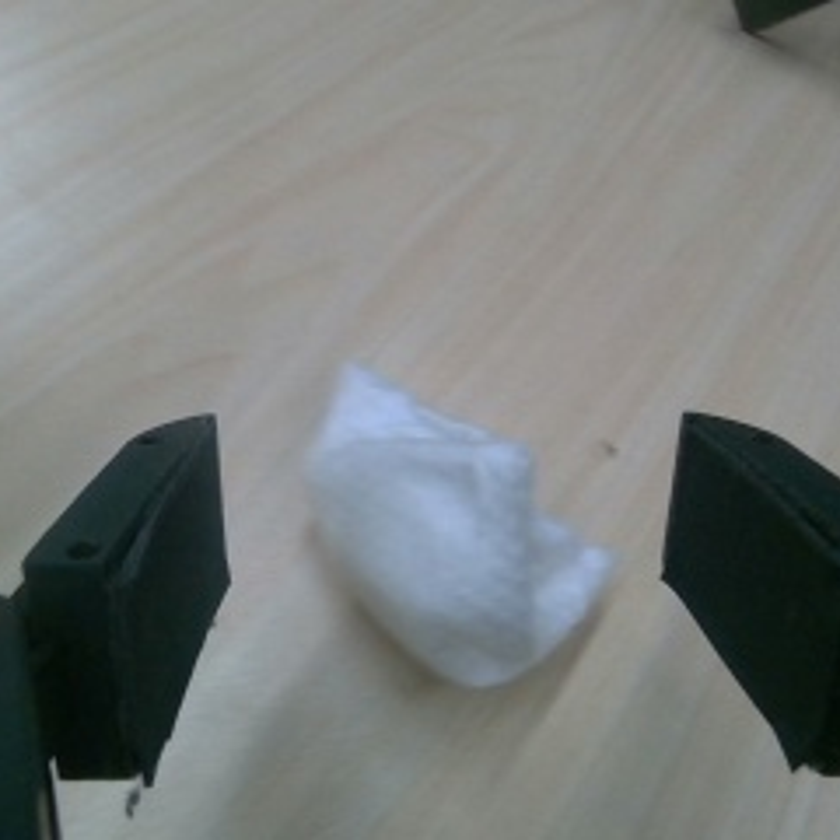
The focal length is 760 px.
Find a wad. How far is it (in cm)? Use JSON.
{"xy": [446, 540], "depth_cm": 12.9}
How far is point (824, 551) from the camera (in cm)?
7.2
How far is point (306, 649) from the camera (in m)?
0.15
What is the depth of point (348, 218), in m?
0.22
